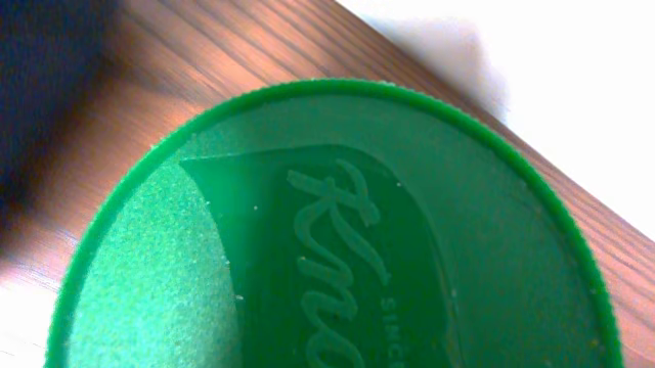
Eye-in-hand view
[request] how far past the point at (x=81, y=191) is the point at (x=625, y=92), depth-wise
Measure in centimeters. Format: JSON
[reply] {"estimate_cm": 2.1}
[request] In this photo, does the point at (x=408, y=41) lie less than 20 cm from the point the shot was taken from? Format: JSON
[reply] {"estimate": true}
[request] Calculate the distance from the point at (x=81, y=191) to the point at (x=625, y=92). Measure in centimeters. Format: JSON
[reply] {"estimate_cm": 20.1}
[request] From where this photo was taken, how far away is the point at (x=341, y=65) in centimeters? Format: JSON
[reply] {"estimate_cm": 14.4}
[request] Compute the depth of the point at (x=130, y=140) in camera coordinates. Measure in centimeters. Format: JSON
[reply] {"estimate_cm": 11.4}
